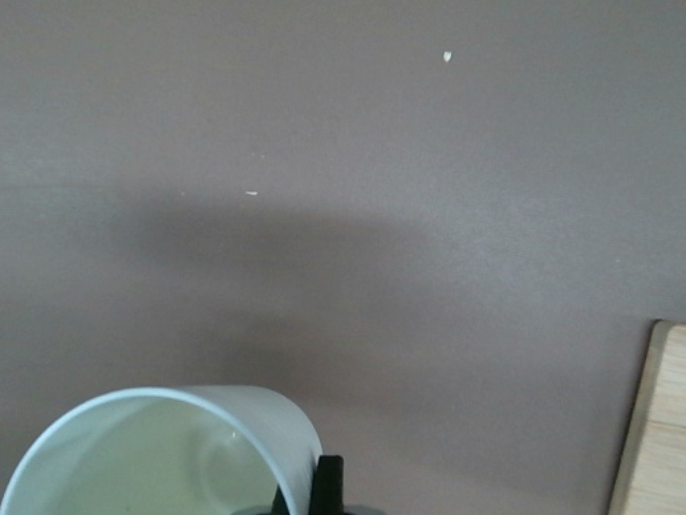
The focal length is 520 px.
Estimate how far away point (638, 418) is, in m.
0.27
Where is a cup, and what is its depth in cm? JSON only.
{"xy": [138, 462], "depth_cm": 18.4}
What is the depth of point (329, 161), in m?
0.27
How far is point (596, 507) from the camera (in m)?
0.28
